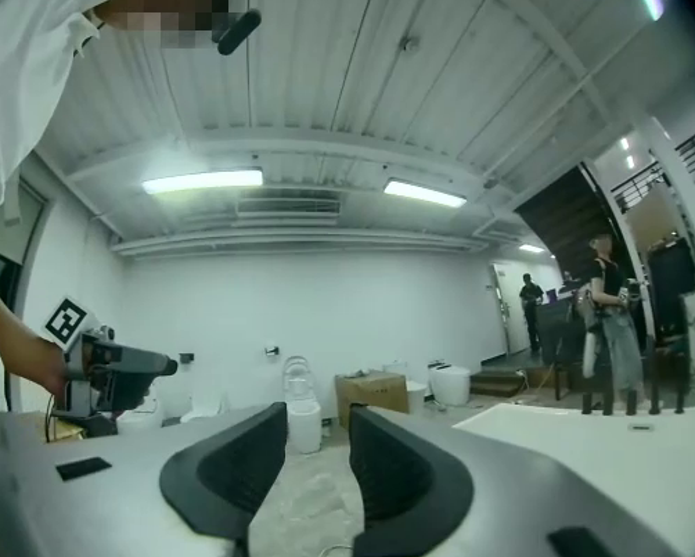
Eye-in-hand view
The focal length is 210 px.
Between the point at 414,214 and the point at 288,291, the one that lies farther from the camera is the point at 414,214.
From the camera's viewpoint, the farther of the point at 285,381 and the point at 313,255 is the point at 313,255.
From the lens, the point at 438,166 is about 2.15 m away.
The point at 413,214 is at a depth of 3.27 m.
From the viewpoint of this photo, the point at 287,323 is 2.68 m away.
